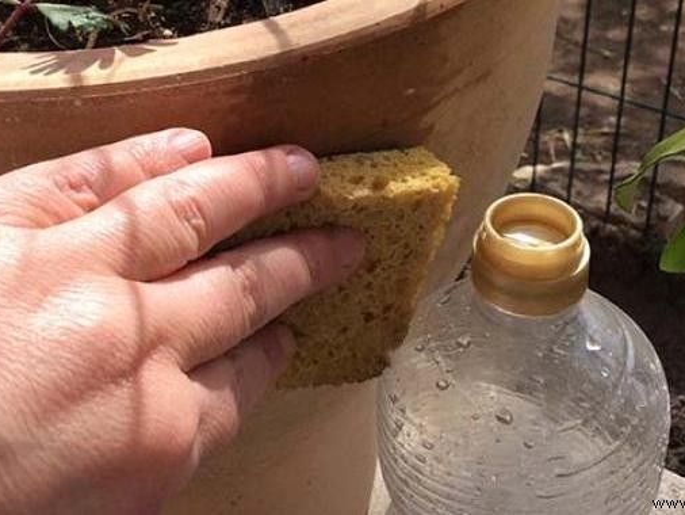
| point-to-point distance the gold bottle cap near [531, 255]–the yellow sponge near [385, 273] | 0.04 m. |
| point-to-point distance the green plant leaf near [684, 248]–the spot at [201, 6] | 0.16 m. |
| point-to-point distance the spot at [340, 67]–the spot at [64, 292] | 0.09 m. |
